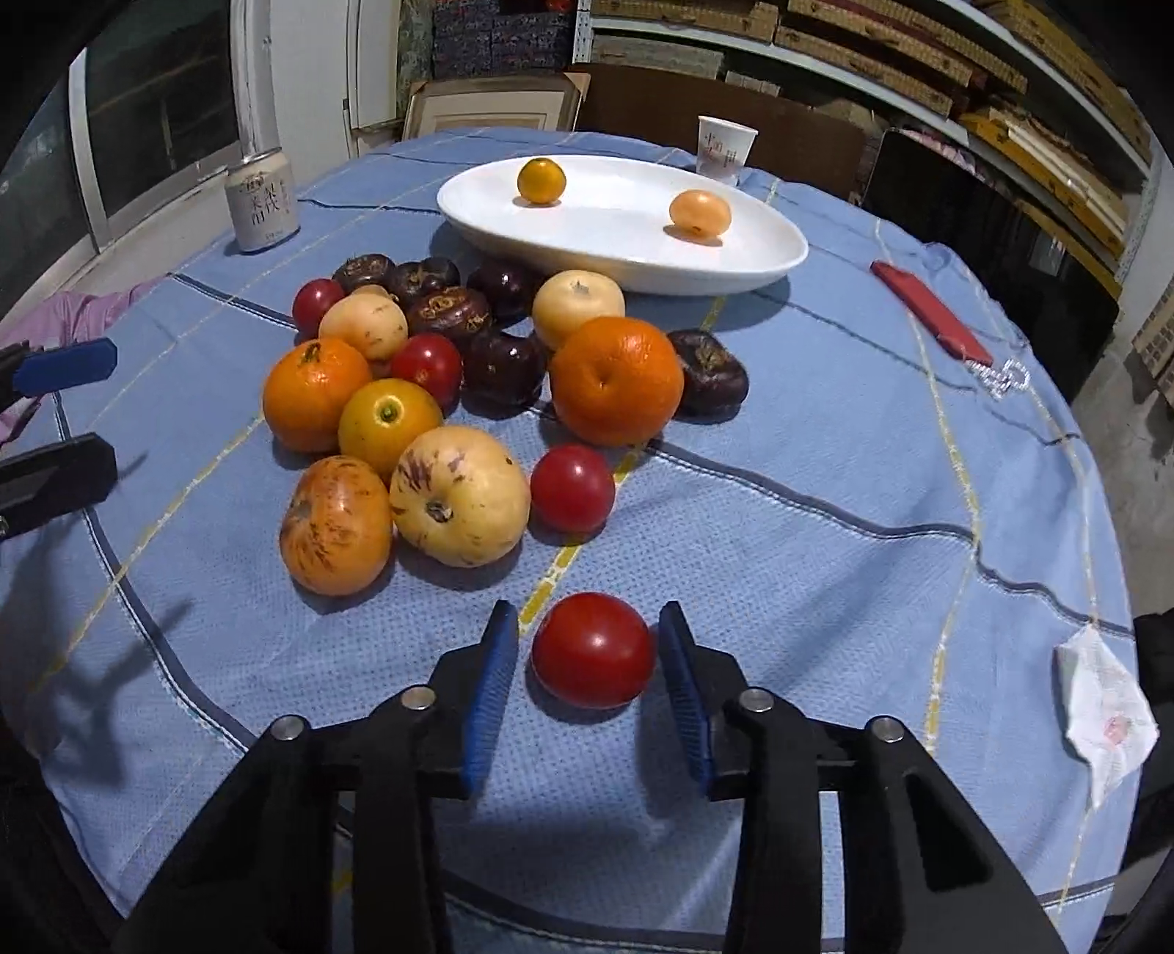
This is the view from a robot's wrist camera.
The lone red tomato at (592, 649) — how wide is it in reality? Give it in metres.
0.030 m
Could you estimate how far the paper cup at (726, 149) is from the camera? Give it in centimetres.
39.0 cm
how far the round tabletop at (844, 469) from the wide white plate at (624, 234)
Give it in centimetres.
21.8 cm
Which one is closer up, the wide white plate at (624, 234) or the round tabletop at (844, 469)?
The round tabletop
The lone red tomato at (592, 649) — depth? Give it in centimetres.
10.1 cm
